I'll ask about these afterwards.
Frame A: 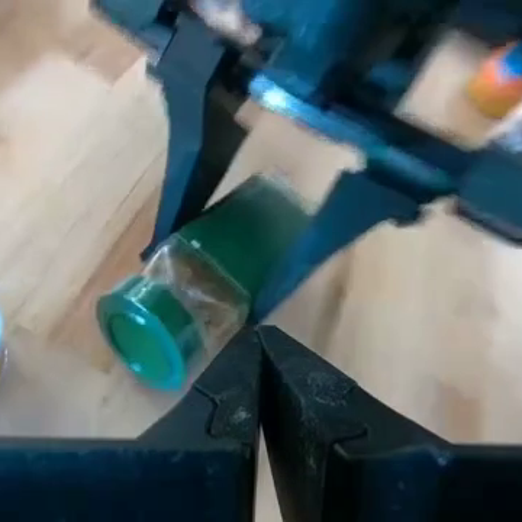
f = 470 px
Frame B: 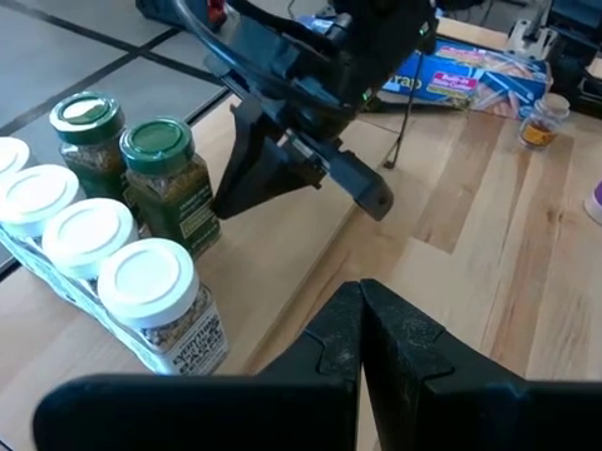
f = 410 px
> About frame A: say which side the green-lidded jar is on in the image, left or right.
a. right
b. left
b. left
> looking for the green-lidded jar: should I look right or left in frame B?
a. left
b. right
a. left
